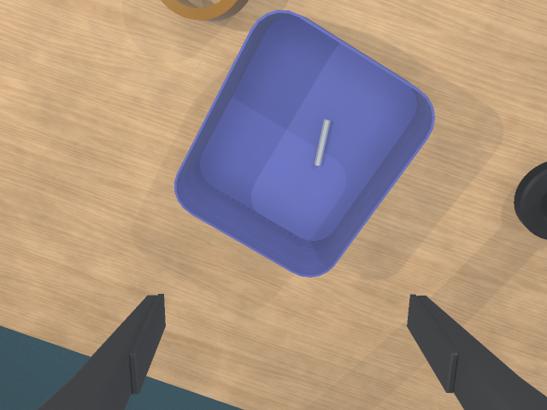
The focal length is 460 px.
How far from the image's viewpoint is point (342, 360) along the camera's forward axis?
2.026 ft

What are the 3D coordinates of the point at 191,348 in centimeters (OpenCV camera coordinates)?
(-11.5, 20.3, 64.4)

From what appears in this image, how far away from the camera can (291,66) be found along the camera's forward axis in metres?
0.488

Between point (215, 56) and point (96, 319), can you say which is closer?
point (215, 56)

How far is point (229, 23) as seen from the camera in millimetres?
483

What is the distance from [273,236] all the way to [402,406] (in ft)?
1.053

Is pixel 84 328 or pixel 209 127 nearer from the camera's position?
pixel 209 127

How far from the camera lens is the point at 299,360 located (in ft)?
2.054

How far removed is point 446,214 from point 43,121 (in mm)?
492

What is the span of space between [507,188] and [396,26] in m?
0.216

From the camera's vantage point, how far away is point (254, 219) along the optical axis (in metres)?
0.532

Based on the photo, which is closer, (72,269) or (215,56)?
(215,56)

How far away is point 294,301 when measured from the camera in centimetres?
59.4

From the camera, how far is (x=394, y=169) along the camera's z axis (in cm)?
45.0

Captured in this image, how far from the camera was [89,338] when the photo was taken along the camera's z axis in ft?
2.170

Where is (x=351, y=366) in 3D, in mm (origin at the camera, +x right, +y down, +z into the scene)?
(106, 220, 619)

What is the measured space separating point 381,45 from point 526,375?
17.94 inches
